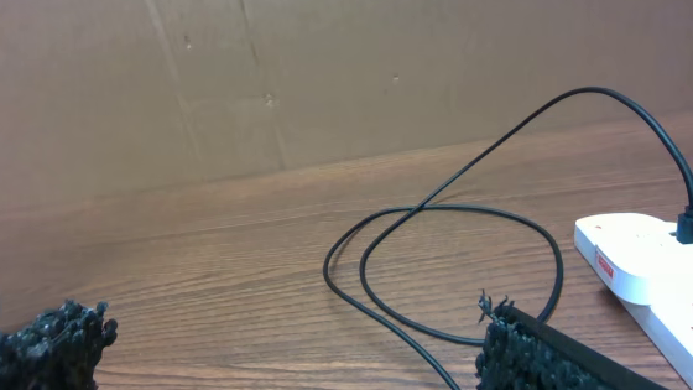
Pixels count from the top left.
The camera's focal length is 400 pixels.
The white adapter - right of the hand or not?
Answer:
yes
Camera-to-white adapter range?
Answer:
around 26.8 cm
